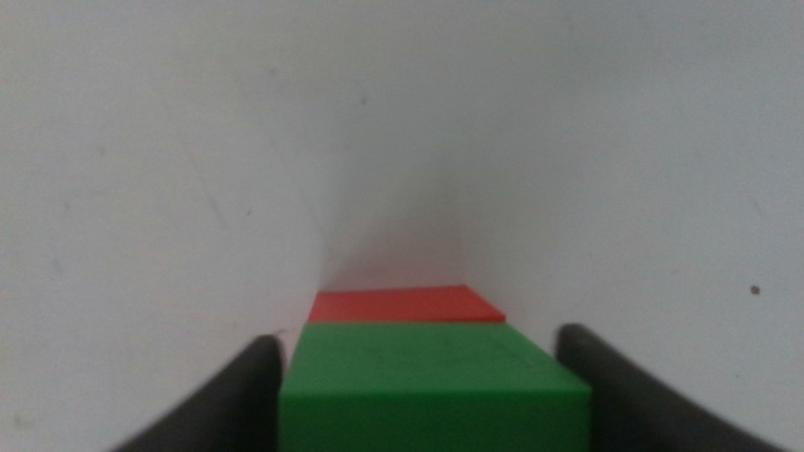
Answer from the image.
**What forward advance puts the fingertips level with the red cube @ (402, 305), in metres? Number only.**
0.047

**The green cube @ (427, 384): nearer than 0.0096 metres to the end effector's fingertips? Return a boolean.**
false

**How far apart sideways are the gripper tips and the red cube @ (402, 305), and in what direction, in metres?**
0.005 left

